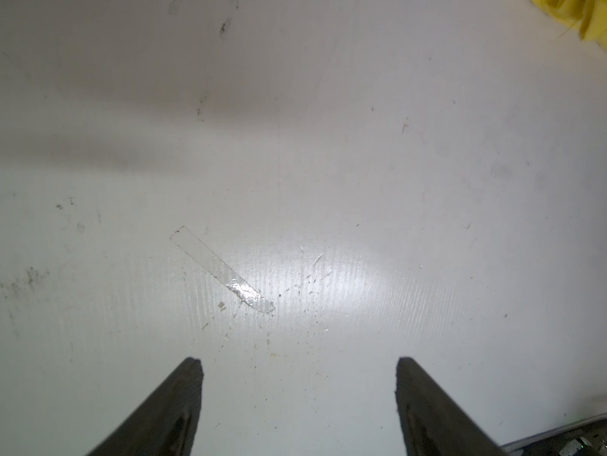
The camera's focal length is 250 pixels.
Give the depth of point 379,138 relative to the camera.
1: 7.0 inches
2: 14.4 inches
1
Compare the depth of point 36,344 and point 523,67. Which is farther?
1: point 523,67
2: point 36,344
1
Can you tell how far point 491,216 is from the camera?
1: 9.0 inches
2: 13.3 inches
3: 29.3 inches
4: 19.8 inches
1
